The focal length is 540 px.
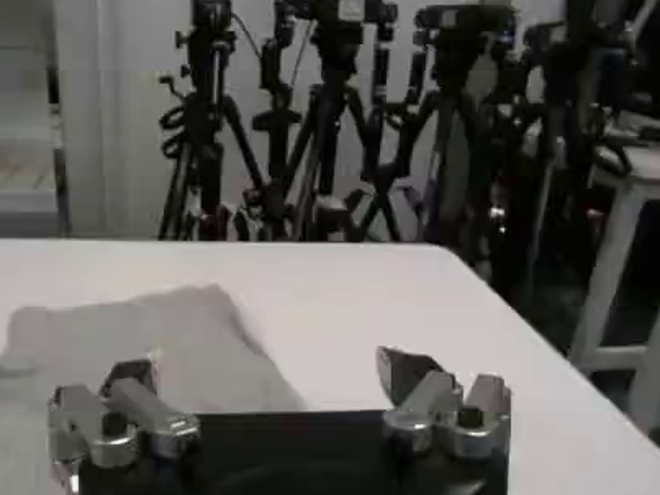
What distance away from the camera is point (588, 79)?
1.259 metres

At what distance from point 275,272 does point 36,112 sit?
94.5cm

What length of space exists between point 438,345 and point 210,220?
26.34 inches

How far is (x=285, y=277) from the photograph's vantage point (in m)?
0.530

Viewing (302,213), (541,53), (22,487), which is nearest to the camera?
(22,487)

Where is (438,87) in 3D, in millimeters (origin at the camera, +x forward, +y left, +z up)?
(1343, -254, 382)

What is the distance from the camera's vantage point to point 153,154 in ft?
4.724

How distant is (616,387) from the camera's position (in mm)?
1521

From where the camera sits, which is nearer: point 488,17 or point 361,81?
point 488,17

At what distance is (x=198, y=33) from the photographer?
97.5 centimetres

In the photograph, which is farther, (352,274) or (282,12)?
(282,12)

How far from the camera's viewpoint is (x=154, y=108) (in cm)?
140.5

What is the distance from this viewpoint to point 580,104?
1.278 metres

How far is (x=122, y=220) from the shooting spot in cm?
146.4

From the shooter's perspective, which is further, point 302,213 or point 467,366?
point 302,213

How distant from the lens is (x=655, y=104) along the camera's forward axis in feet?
4.698

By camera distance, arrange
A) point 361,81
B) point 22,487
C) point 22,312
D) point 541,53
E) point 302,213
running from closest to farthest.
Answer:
point 22,487
point 22,312
point 302,213
point 541,53
point 361,81

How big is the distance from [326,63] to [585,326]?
86.6cm

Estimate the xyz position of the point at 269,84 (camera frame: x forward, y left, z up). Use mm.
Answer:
(1048, 119, 315)

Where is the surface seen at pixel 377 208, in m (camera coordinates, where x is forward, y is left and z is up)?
(1.288, -0.106, 0.089)

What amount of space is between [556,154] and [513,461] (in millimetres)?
1067

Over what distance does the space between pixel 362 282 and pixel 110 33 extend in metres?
1.126

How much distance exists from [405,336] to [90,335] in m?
0.249
